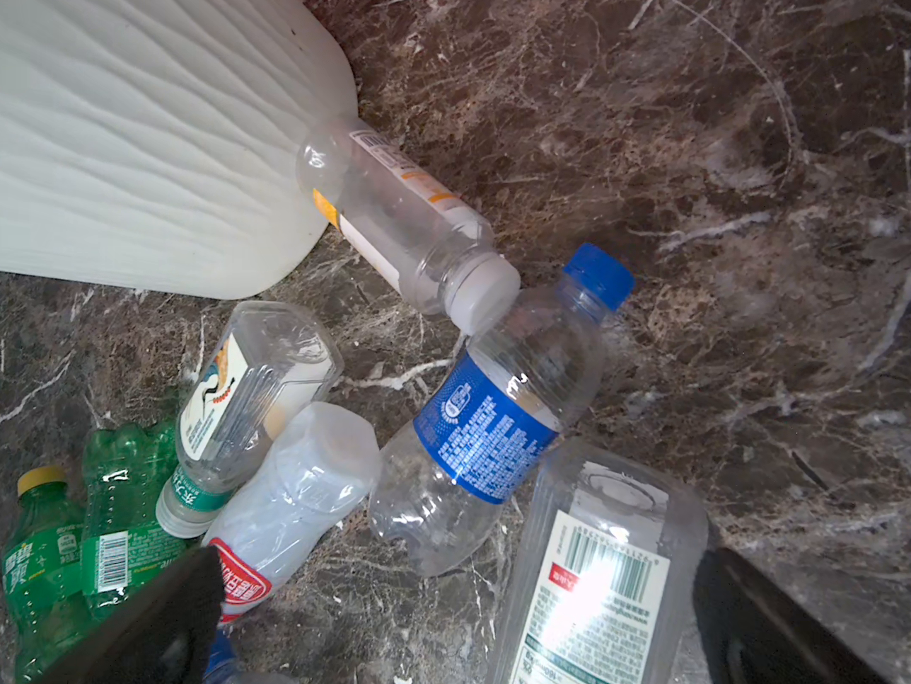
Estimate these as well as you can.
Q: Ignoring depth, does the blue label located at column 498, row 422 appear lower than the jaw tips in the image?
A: No.
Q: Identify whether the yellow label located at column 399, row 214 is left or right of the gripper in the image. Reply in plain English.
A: Easy: left.
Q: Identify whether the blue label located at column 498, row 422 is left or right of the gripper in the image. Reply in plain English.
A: Easy: right.
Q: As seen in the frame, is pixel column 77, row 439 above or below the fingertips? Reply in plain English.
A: Pixel column 77, row 439 appears above the fingertips in the frame.
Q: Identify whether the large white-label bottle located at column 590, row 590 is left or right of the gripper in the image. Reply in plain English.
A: Easy: right.
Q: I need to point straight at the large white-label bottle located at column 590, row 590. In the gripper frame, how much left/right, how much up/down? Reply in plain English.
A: Move 4.7 cm right and 6.4 cm down.
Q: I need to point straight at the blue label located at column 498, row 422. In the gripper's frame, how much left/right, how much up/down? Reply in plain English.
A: Move the gripper 2.0 cm right and 4.5 cm down.
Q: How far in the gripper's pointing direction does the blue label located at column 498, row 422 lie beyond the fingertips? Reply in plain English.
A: 9.6 cm forward.
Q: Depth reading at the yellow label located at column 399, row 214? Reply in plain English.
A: It's 24.2 cm away.
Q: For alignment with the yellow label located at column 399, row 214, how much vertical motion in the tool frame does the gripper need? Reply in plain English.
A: That's 1.6 cm up, gripper frame.
